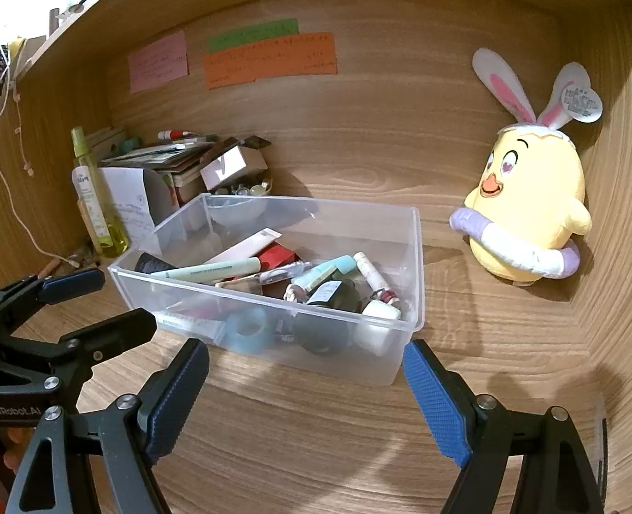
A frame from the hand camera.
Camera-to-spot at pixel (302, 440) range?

6.4 in

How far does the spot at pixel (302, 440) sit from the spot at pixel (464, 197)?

14.5 in

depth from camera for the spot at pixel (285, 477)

5.5 in

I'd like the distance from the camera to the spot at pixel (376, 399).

7.3 in

